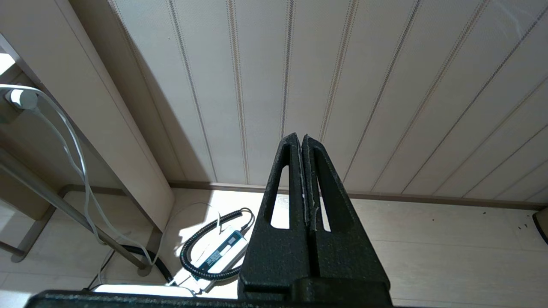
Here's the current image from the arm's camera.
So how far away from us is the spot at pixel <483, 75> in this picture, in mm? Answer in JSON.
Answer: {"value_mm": 648}
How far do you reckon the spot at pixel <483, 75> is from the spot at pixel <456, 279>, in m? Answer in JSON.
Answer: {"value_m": 0.707}
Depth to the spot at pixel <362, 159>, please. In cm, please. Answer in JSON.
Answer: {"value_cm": 93.7}
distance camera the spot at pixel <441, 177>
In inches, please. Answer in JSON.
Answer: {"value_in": 38.9}
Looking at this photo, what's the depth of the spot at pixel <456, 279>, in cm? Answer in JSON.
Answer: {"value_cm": 96.0}
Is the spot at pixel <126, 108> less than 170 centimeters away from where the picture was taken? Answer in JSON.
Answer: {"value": true}
